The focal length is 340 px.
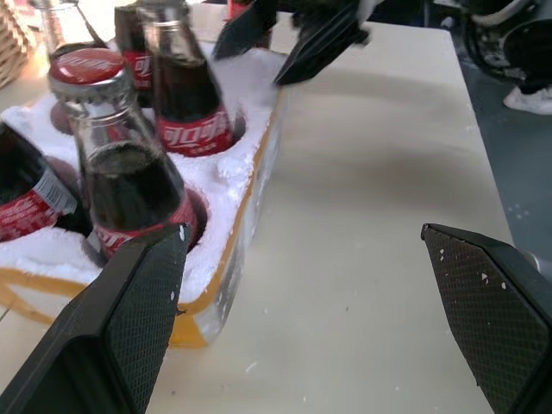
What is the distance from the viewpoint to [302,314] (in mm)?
249

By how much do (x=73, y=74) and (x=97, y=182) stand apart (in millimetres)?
43

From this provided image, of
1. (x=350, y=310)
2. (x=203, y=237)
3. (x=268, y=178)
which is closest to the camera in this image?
(x=203, y=237)

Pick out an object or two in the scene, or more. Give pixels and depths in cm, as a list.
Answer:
- crate (250, 164): 20.6 cm

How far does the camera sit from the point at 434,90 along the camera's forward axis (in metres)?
0.451

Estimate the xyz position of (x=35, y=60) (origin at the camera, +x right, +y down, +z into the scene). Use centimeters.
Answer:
(-32.1, -19.8, 44.8)

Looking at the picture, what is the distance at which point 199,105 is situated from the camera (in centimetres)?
21.0

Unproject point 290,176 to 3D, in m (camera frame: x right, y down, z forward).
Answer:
(0.014, -0.031, 0.333)

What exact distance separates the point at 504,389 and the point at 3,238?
20.7 cm

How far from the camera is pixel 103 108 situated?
126 mm

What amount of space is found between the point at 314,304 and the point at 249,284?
5.1 cm

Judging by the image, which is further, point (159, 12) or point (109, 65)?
point (159, 12)

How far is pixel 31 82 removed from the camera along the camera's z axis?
16.47 inches

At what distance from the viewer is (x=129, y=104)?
0.133 metres

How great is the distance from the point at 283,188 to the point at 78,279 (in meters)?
0.202

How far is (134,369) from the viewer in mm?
65

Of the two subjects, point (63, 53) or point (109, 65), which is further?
point (63, 53)

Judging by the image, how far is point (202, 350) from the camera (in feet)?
0.749
